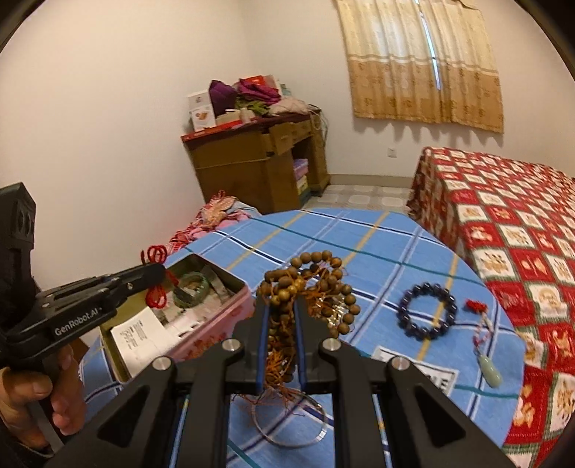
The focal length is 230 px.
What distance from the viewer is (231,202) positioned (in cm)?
133.7

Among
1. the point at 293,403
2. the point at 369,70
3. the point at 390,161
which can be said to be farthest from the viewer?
the point at 390,161

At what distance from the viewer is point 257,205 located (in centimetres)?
138.4

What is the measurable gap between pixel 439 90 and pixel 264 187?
172.7 cm

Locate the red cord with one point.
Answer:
(154, 298)

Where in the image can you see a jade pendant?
[490, 369]

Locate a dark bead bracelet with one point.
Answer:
[427, 311]

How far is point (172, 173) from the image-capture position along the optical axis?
1.268 metres

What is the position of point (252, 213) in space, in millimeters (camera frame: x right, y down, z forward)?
(-203, -123, 1324)

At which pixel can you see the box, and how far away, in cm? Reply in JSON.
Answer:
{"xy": [211, 324], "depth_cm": 22.5}

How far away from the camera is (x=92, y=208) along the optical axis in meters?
0.818

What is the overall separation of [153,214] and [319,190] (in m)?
1.459

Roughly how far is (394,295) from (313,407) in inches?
6.68

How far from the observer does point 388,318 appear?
0.235m

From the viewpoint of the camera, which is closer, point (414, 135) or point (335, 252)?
point (335, 252)

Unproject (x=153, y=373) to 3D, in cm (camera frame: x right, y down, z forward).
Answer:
(-4.4, 4.6, 5.5)

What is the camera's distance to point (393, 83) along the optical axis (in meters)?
1.471

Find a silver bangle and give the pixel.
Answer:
[289, 424]

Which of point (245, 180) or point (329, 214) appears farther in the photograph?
point (245, 180)

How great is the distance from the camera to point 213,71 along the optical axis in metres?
1.387

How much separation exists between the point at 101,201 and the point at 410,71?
239.0 cm

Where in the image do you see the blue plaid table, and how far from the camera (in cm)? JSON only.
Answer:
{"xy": [359, 243], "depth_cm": 36.6}

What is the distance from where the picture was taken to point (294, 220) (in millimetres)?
469
